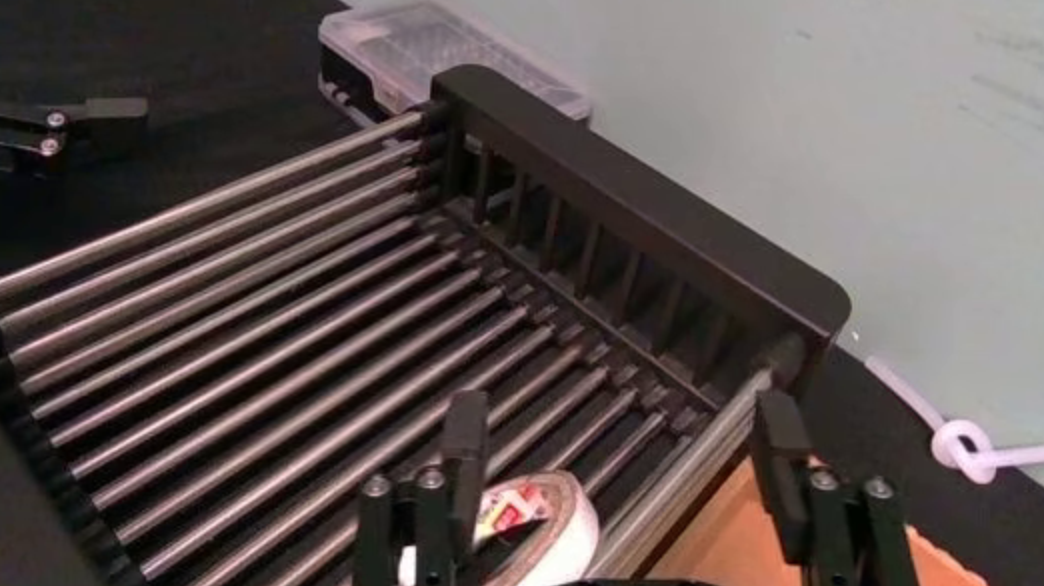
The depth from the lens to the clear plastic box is 46.5 cm.
